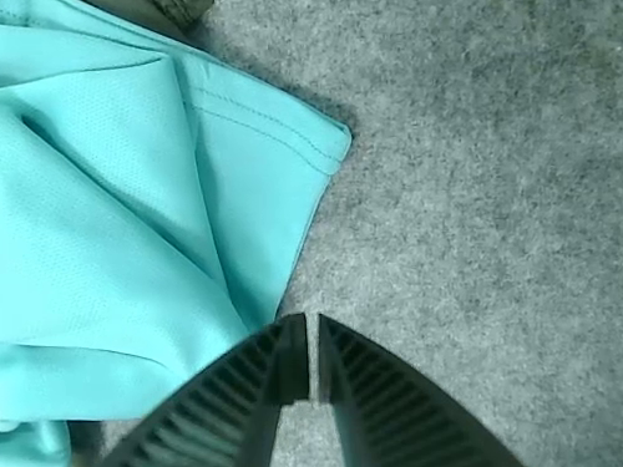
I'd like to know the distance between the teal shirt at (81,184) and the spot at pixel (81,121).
1.8 centimetres
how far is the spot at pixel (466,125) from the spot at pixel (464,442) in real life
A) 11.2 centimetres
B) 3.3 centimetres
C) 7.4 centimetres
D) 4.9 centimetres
A)
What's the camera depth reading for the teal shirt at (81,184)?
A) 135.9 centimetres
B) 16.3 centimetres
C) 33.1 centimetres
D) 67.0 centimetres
B)
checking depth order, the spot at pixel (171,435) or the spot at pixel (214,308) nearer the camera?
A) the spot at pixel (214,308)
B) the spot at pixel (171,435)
B)
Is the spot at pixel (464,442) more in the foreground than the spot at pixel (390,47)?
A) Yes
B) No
A)
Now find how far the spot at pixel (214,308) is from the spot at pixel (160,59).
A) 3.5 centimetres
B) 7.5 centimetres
B)
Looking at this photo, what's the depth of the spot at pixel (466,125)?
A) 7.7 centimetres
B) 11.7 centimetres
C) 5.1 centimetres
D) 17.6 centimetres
D)
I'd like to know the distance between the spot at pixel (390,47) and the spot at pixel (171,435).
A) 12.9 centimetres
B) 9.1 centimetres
A)
